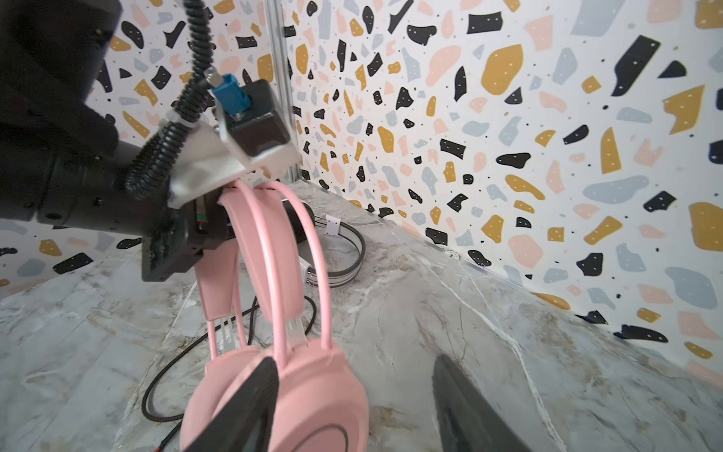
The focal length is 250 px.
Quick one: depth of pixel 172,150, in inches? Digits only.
5.4
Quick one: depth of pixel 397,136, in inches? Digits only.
22.5
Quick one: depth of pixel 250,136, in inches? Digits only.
6.0
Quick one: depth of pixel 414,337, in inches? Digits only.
15.4
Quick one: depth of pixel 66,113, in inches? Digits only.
4.6
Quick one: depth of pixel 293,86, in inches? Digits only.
29.2
